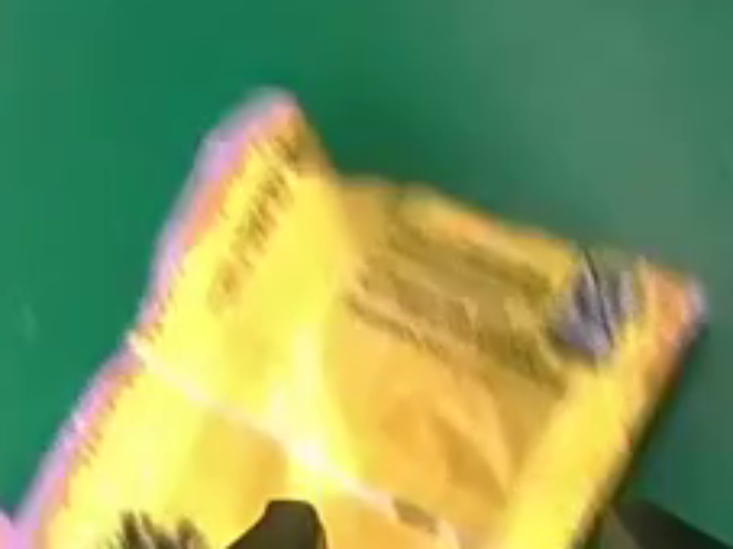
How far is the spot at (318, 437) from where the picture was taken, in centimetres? The depth is 13.6 centimetres.
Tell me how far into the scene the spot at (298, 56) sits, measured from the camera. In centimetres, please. I'd estimate 16.7 centimetres.
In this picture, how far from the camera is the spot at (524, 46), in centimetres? That's 15.4 centimetres.
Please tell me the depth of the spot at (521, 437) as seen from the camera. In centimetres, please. It's 13.0 centimetres away.
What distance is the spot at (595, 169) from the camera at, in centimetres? 14.5 centimetres.
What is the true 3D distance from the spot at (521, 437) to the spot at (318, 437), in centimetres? Approximately 2.6 centimetres.
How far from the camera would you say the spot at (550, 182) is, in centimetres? Looks like 14.7 centimetres.
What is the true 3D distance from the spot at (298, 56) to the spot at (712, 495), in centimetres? Around 9.0 centimetres, point to point.
